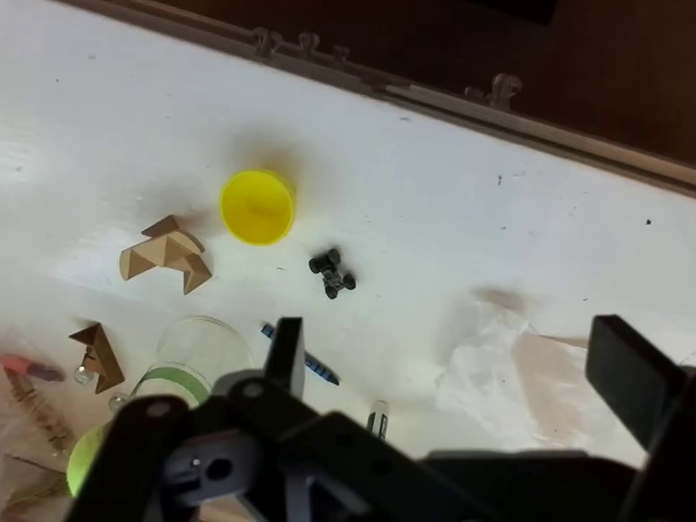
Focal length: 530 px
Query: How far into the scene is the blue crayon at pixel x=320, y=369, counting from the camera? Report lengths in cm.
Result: 48
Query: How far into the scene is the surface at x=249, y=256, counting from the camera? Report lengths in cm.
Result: 46
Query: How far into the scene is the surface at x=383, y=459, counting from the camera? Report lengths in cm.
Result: 9
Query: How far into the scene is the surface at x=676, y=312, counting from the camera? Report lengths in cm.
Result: 42
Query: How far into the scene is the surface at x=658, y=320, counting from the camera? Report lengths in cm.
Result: 42
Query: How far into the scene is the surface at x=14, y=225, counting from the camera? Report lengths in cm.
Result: 48
